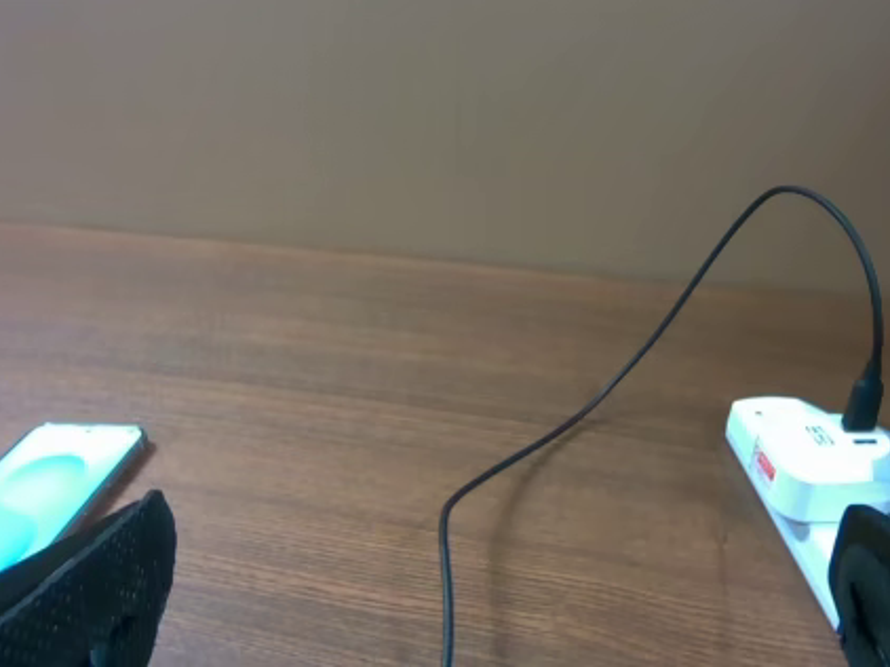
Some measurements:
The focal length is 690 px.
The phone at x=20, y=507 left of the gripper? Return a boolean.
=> true
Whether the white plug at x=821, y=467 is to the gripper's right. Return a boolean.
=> true
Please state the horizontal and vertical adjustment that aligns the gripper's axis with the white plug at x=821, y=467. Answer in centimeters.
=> Shift 14.2 centimeters right and 13.2 centimeters down.
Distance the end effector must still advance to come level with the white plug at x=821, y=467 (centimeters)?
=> It's 17.5 centimeters.
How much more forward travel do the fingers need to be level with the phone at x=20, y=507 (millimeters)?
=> About 185 millimeters along the axis.
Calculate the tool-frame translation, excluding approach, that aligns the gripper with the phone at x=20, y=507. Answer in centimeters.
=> You'd move 24.0 centimeters left and 16.7 centimeters down.
